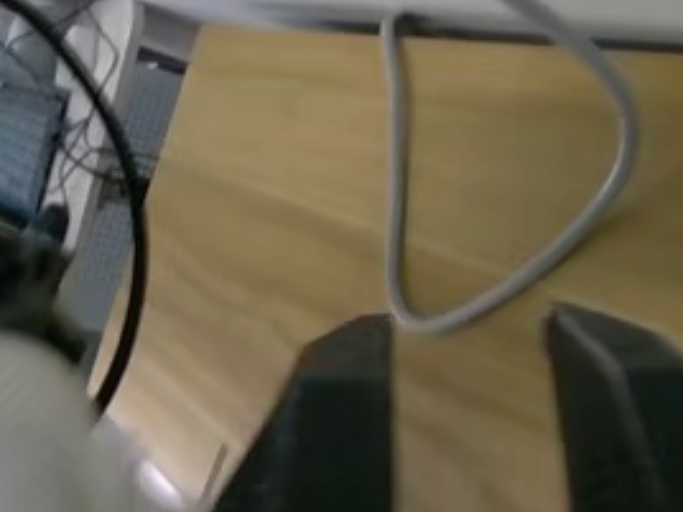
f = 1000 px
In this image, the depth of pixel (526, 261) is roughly 40.5 centimeters.
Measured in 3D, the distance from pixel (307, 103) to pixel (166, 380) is 22.1 centimeters.
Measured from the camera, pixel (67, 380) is 13.3 centimeters away.
